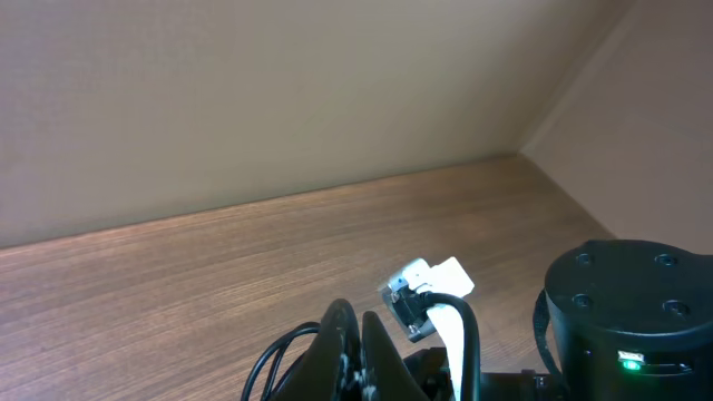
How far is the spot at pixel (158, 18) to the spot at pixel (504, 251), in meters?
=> 0.631 m.
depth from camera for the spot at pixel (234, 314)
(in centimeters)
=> 45.0 cm.
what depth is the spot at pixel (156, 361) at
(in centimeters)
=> 39.0 cm.
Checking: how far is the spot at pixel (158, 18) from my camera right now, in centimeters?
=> 34.2 cm.
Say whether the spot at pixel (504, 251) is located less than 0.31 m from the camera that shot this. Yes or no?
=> No.
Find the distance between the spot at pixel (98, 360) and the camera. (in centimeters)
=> 37.7 cm.
